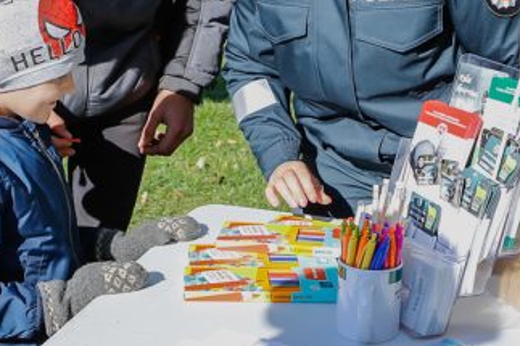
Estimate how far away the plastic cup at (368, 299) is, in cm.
186.8
